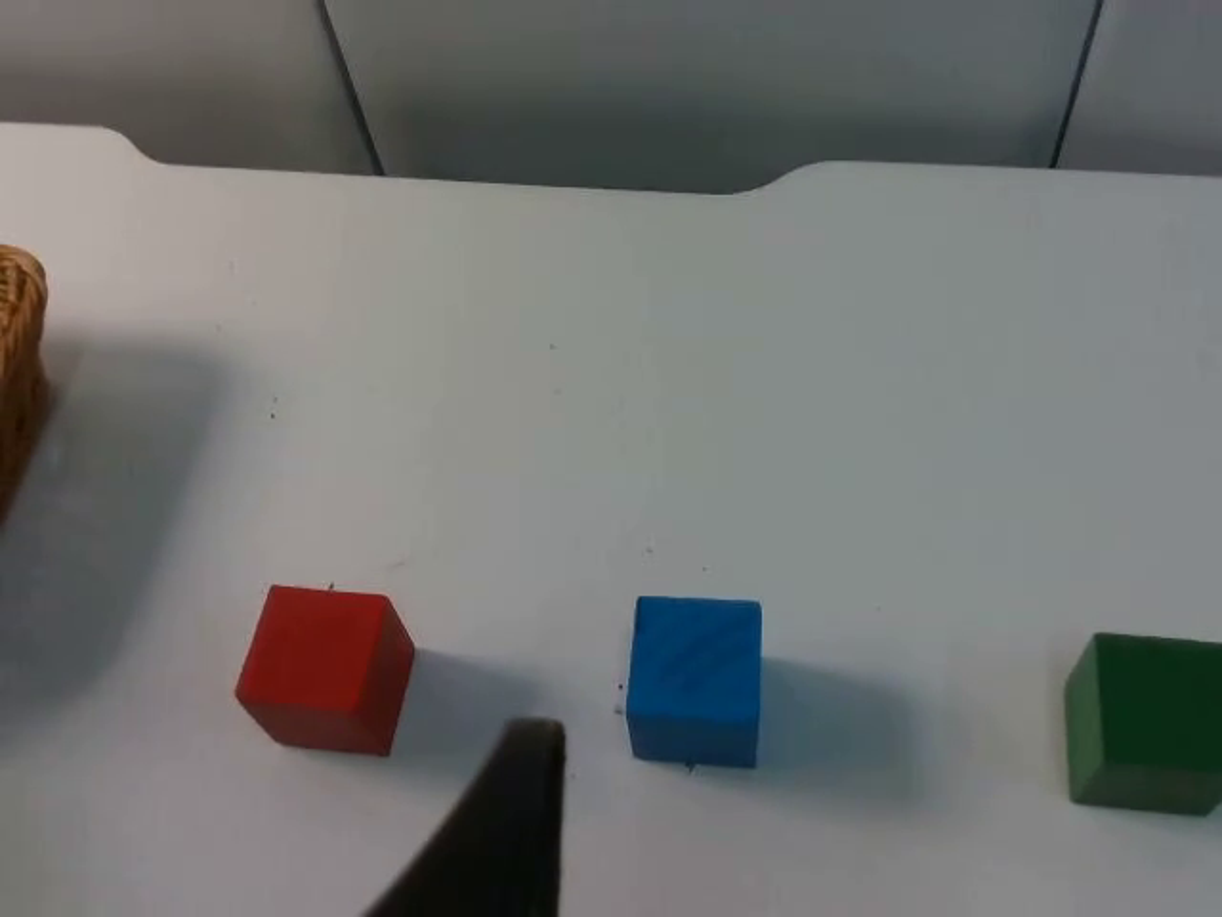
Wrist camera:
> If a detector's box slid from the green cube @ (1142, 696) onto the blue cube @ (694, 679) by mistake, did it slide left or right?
Left
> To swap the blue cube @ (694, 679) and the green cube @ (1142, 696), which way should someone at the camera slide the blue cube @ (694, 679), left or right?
Right
